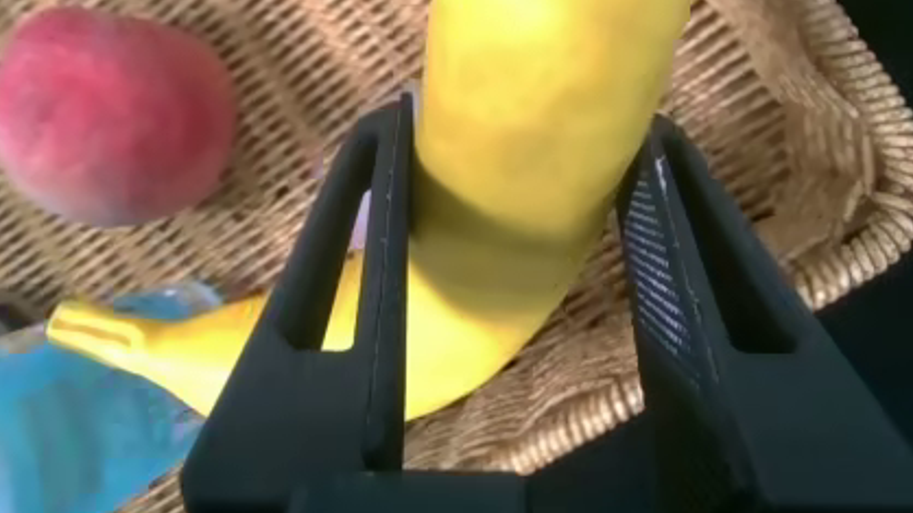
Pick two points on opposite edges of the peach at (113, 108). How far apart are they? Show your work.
Physical size ≈ 6.2 cm
Edge pixels: (91, 223), (131, 17)
Size in pixels = √((131 - 91)² + (223 - 17)²) = 210 px
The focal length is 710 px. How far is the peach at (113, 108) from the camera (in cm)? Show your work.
Depth = focal length · physical size / size in pixels = 710 · 6.2 / 210 = 21.0 cm
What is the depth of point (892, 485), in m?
0.067
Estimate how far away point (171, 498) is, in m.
0.273
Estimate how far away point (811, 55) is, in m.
0.173
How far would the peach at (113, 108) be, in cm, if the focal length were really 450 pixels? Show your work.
Depth = focal length · physical size / size in pixels = 450 · 6.2 / 210 = 13.3 cm
